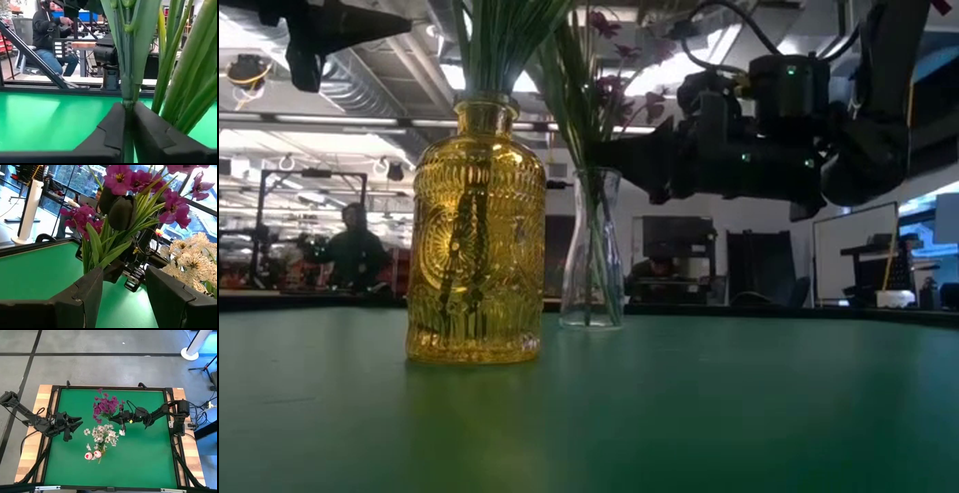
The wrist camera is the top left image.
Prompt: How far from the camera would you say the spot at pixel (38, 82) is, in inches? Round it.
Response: 25 inches

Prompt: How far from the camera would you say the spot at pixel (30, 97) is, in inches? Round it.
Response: 21 inches

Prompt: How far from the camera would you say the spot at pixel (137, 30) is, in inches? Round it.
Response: 4 inches

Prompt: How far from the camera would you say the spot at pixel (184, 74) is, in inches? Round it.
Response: 4 inches

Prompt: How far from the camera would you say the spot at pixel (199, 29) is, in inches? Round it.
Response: 3 inches

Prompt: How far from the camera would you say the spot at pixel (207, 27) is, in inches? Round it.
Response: 3 inches

